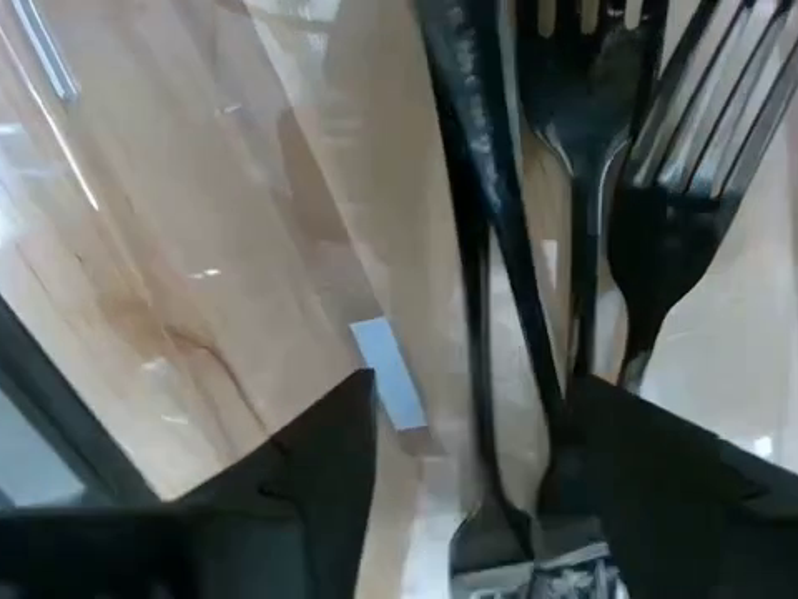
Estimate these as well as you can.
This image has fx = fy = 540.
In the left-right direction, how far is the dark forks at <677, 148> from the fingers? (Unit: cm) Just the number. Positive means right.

3.1

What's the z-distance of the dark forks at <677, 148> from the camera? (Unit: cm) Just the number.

9.2

